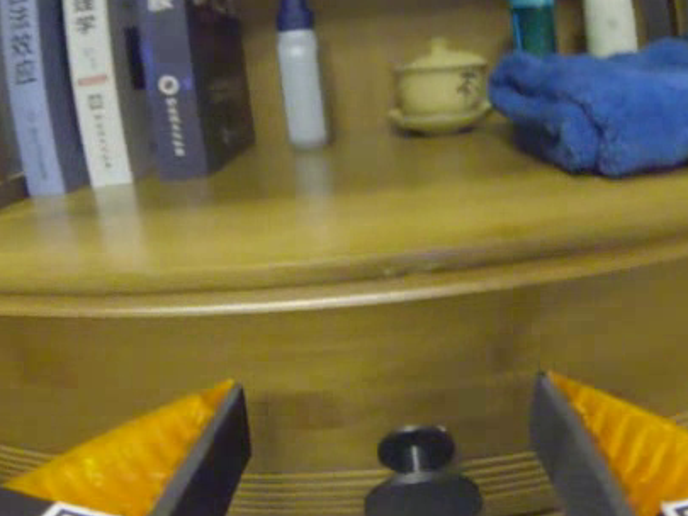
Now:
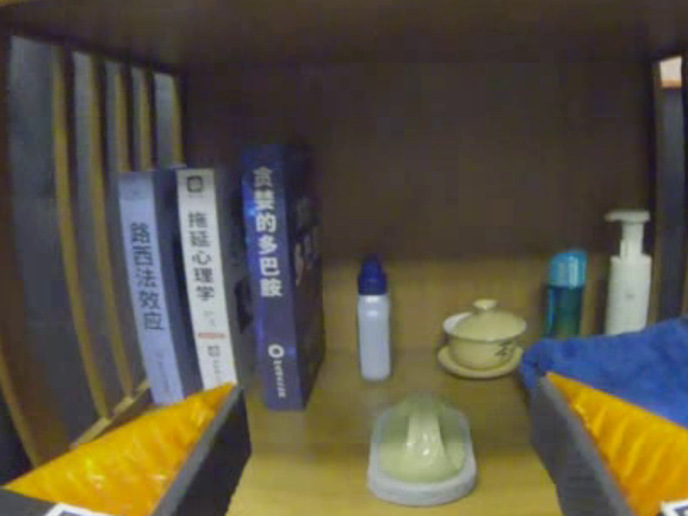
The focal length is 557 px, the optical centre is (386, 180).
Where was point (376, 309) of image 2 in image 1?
[300, 47]
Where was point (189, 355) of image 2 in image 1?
[67, 112]
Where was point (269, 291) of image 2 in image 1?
[158, 6]
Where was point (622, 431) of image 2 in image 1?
on the gripper
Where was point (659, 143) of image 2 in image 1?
out of view
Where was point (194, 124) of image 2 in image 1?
out of view
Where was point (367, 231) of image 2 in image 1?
out of view
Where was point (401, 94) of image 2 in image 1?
out of view
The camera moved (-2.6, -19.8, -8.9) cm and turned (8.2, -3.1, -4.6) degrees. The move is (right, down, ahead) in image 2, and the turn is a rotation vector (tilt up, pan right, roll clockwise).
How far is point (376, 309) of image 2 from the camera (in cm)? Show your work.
Match in image 1: (300, 47)
Lens distortion: too large to triangulate
Estimated depth ≈ 51.4 cm
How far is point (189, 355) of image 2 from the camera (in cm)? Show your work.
Match in image 1: (67, 112)
Lens distortion: too large to triangulate
Estimated depth ≈ 46.0 cm
